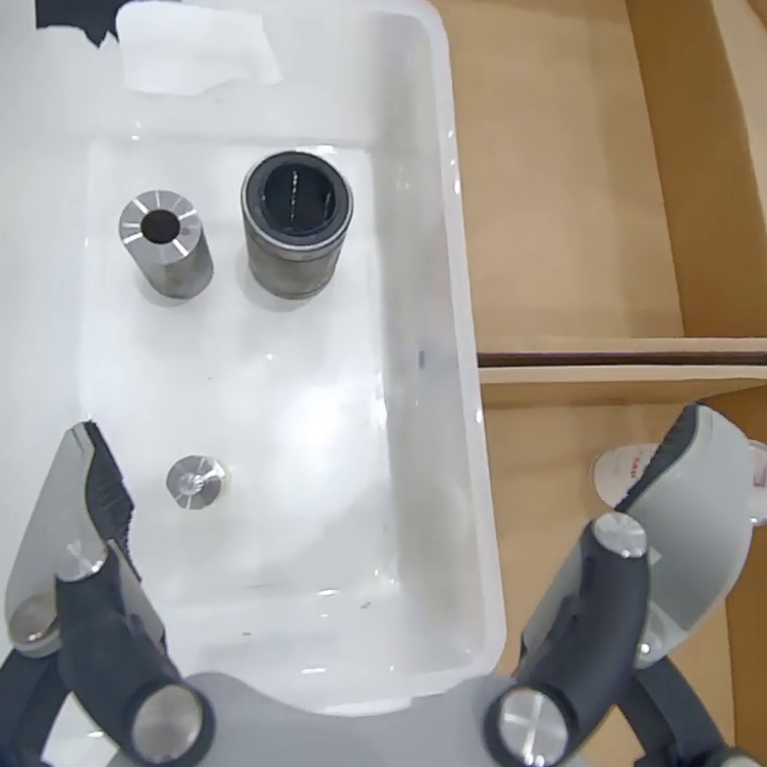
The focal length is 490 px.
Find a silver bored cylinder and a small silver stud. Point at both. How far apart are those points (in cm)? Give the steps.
Silver bored cylinder: at (165, 243), depth ~ 23.2 cm
Small silver stud: at (198, 483), depth ~ 22.5 cm
Offset across the image ~ 11.5 cm
Depth offset = 23.2 - 22.5 = 0.7 cm
Straight-line distance = sqrt(offset across the image**2 + depth offset**2) = sqrt(11.5**2 + 0.7**2) = 11.5 cm
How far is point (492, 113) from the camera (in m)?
0.330
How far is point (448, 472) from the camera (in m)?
0.212
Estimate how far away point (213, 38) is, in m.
0.226
